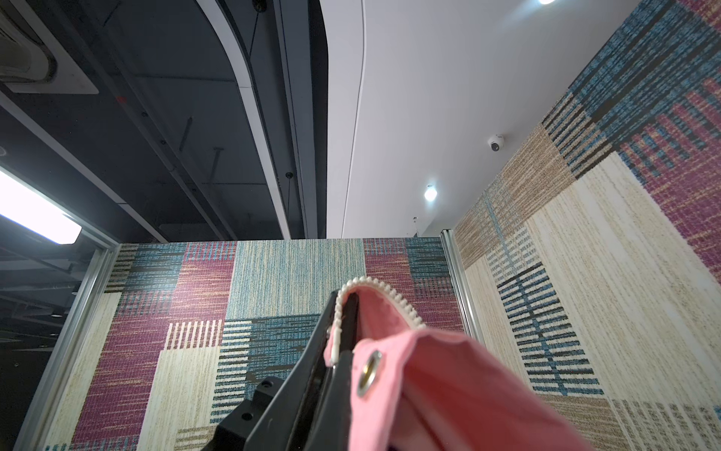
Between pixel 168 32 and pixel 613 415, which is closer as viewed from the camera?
pixel 613 415

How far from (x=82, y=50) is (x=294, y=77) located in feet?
4.10

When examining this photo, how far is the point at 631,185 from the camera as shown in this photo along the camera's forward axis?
1.160ft

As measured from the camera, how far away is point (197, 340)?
65.6 cm

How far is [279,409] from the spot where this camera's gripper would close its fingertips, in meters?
0.06

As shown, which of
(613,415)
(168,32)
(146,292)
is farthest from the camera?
(168,32)

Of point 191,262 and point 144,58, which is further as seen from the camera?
point 144,58

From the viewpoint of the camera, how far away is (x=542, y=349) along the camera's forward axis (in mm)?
515

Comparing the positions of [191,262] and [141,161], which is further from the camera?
[141,161]

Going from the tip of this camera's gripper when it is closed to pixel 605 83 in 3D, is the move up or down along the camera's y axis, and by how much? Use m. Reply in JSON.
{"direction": "up", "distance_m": 0.245}

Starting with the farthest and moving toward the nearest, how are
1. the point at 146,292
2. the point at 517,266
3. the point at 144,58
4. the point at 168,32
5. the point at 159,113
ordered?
the point at 159,113 → the point at 144,58 → the point at 168,32 → the point at 146,292 → the point at 517,266

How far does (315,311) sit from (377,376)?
67.5cm

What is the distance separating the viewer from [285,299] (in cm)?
72.5

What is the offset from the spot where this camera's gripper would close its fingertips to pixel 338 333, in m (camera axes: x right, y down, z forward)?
(-0.008, 0.000, 0.029)

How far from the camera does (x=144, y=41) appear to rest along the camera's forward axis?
1.99m

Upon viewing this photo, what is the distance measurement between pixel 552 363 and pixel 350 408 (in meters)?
0.61

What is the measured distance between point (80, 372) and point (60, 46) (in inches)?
69.98

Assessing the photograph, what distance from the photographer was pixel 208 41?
203.5 centimetres

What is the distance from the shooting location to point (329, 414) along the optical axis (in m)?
0.06

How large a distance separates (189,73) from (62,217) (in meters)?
2.21

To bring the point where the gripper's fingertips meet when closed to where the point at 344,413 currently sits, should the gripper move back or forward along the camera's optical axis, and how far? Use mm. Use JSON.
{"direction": "back", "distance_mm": 30}

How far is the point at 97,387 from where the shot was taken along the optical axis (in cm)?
59.0

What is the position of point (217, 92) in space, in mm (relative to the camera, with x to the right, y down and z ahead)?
(-1307, -1150, 2383)

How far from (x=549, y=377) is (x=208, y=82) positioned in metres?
2.90

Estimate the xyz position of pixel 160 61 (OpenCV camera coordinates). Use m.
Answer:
(-1.644, -1.268, 2.119)

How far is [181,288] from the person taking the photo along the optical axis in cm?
70.7

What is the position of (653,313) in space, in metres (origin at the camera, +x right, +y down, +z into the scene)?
(0.398, 0.113, 0.339)
